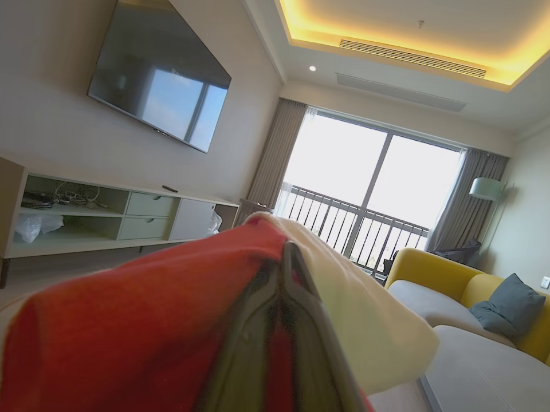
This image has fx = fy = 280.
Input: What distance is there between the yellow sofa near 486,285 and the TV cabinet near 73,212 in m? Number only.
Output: 2.68
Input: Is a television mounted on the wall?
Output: Yes, on the left wall
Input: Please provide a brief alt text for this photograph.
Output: Gripper holding red and pale cloth in a living room
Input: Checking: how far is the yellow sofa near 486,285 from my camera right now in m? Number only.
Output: 2.08
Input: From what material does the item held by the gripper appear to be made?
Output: Fabric
